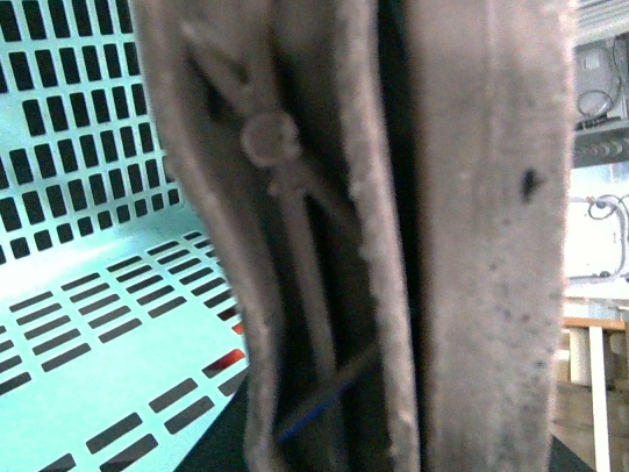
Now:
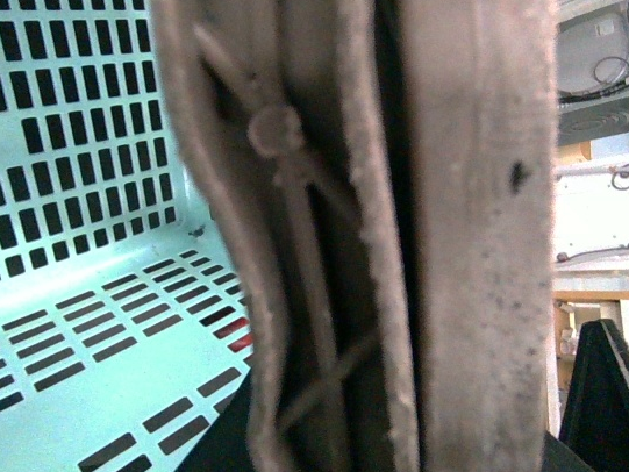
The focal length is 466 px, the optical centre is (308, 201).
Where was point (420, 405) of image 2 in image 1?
on the gripper
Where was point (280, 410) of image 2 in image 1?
on the gripper
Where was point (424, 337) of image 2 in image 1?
on the gripper
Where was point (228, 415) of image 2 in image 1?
on the gripper
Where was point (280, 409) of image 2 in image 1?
on the gripper
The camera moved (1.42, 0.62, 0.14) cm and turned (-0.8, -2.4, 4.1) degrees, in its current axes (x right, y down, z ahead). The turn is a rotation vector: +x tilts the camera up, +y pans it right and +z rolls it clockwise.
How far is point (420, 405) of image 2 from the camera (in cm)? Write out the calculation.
Same point in image 1: it moves with the camera, so can't triangulate
Depth: about 5.8 cm
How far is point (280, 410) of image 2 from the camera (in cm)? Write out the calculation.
Same point in image 1: it moves with the camera, so can't triangulate
Depth: about 6.2 cm
